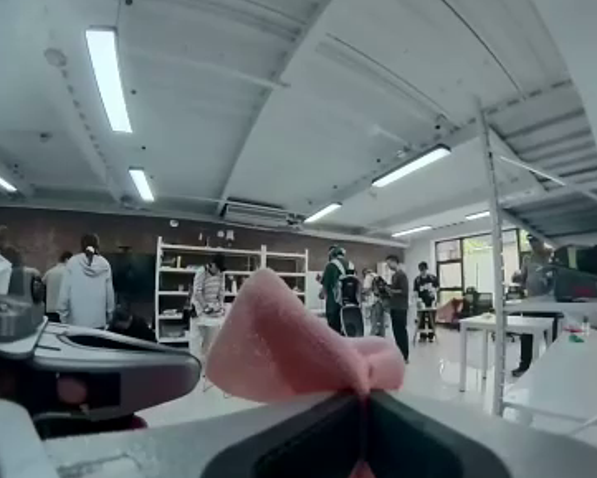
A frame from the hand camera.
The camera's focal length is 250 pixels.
* **depth at the spot at pixel (371,232):** 5.0 m.
* **the spot at pixel (594,316) vs the spot at pixel (432,232) closest:** The spot at pixel (594,316).
* **Euclidean the spot at pixel (371,232)–the spot at pixel (487,240):** 2.3 m.
* **distance from camera to the spot at pixel (455,346):** 3.3 m.
* **depth reading for the spot at pixel (186,242):** 4.9 m.
* **the spot at pixel (487,240) observed depth:** 3.8 m.
* **the spot at pixel (210,275) distance to camera:** 3.3 m.
